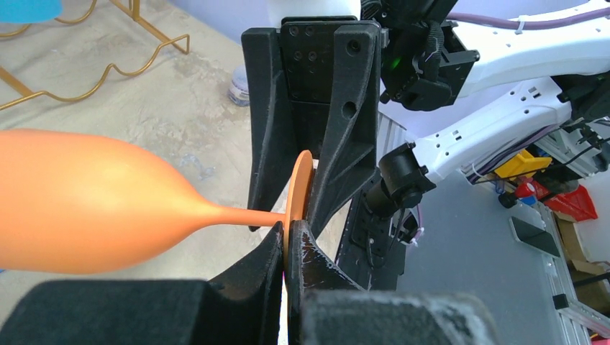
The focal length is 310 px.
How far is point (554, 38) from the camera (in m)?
0.292
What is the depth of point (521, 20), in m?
0.298
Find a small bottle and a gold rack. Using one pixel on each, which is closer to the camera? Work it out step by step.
Small bottle: pixel (238, 93), depth ≈ 58.1 cm
Gold rack: pixel (19, 90), depth ≈ 39.2 cm
Compare the depths: 39.2 < 58.1
Answer: gold rack
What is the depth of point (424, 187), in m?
0.483
